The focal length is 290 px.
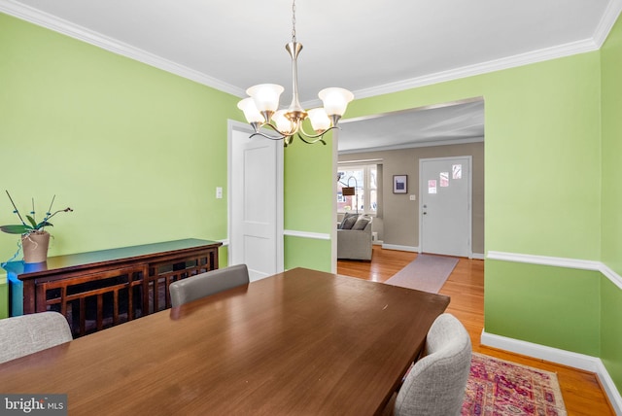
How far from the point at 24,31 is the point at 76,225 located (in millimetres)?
1252

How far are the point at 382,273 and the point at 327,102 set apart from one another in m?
3.67

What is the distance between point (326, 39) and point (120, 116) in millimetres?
1662

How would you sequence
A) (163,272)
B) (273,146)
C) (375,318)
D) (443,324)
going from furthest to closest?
(273,146) > (163,272) > (375,318) > (443,324)

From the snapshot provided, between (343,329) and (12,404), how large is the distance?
932 millimetres

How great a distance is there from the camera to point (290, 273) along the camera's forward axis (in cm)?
188

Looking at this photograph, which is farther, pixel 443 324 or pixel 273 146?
pixel 273 146

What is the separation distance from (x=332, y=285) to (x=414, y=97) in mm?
2121

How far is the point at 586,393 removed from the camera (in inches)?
73.5

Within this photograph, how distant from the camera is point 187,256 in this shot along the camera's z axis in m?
2.23

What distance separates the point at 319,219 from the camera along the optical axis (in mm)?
3406

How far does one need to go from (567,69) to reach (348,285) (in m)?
2.34

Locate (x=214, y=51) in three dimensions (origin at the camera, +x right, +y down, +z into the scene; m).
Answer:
(-0.76, -1.24, 2.29)

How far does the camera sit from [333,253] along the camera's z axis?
11.0 ft

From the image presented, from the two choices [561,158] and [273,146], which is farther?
[273,146]

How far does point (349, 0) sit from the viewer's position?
66.3 inches

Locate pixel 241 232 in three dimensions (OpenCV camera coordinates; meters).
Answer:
(-0.93, 0.33, 3.89)

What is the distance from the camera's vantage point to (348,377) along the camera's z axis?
31.8 inches

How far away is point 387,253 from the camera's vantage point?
20.6 feet

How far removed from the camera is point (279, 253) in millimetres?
3518

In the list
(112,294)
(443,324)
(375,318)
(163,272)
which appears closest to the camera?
(443,324)

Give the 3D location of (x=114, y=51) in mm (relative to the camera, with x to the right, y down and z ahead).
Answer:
(-1486, -1186, 2189)

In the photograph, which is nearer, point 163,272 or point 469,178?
point 163,272
